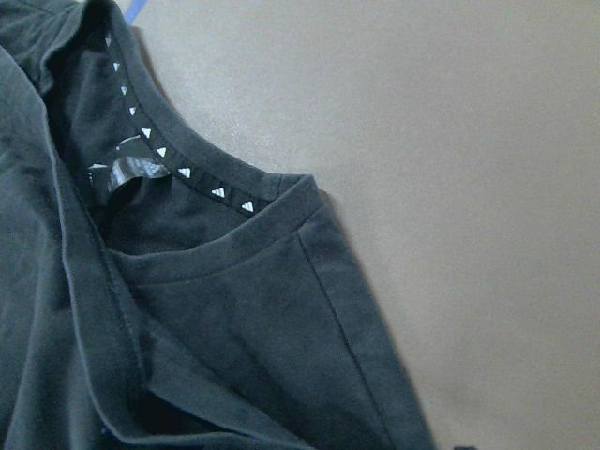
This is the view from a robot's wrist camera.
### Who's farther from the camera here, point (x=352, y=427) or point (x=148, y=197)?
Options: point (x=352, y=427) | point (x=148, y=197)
point (x=148, y=197)

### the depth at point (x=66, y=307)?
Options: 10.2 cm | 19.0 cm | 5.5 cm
19.0 cm

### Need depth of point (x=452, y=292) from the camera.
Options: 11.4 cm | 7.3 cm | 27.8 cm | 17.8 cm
17.8 cm

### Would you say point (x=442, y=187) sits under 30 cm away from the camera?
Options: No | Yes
Yes

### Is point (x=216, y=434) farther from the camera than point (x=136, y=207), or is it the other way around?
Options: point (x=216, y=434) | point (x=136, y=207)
point (x=136, y=207)

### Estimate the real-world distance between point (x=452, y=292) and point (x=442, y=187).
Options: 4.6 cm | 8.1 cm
4.6 cm

